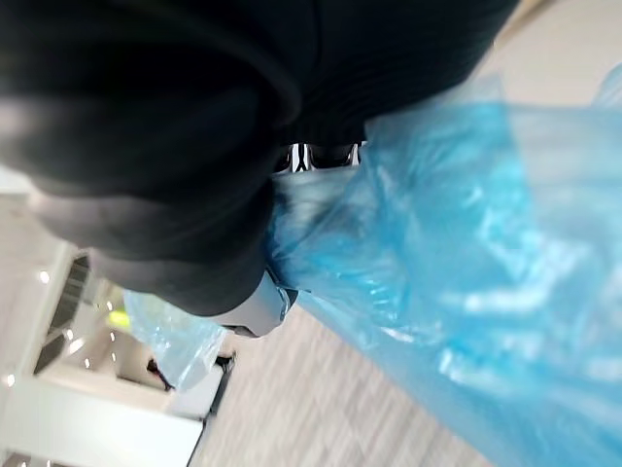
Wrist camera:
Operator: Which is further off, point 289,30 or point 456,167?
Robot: Point 456,167
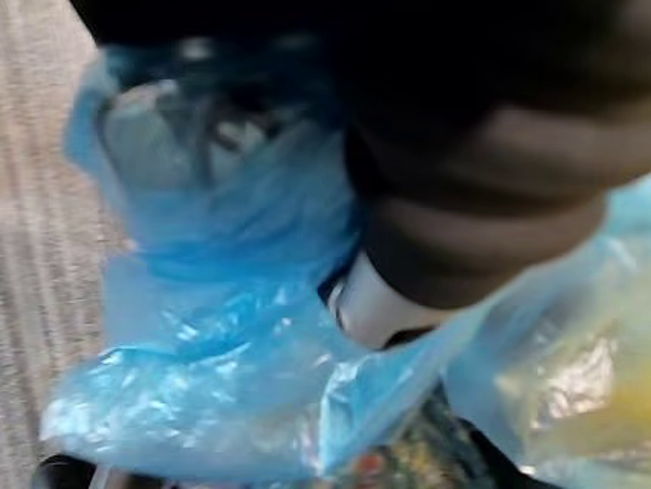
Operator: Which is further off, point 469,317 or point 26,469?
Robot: Point 26,469
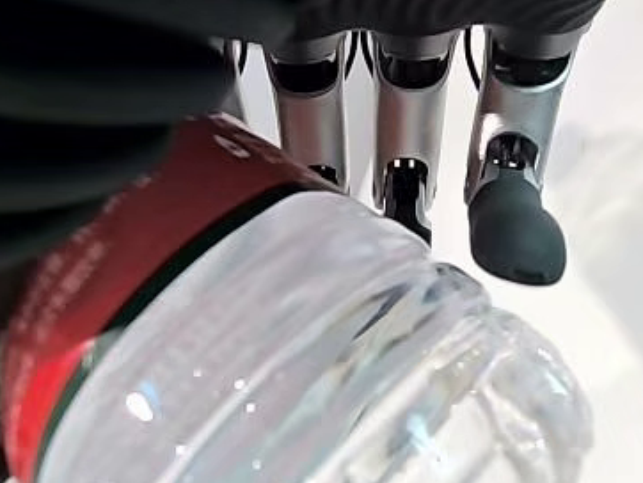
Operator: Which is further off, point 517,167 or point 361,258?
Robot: Point 517,167
